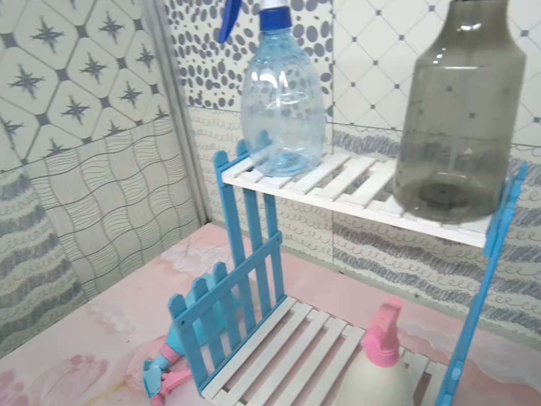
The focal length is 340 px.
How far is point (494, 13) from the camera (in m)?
0.21
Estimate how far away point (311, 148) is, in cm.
34.9
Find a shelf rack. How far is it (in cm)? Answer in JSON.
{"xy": [267, 366], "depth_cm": 49.6}
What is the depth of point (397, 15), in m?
0.44
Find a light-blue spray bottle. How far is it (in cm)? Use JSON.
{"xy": [284, 113], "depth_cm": 32.3}
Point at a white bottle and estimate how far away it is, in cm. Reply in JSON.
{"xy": [375, 400], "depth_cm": 32.6}
